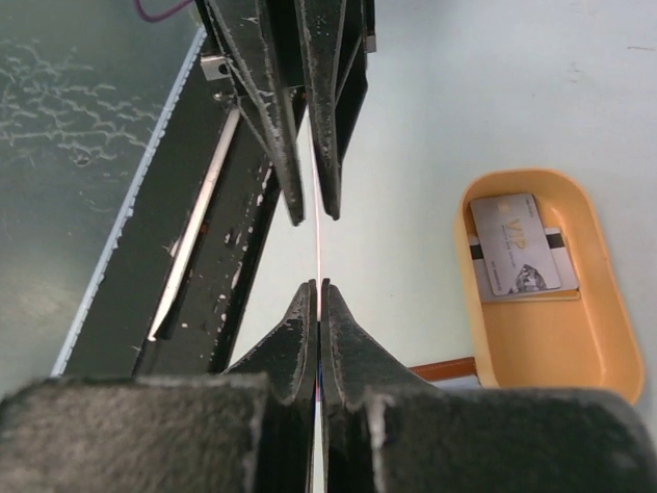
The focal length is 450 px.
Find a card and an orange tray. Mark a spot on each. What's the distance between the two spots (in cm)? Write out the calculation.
Card: pixel (520, 264), depth: about 36.2 cm
Orange tray: pixel (551, 342), depth: about 34.4 cm
Offset across the image: about 6.2 cm
Depth offset = 36.2 - 34.4 = 1.8 cm
Distance = sqrt(offset across the image^2 + depth offset^2) = sqrt(6.2^2 + 1.8^2) = 6.5 cm
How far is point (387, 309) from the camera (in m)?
0.368
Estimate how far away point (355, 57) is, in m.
0.191
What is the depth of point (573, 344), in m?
0.343
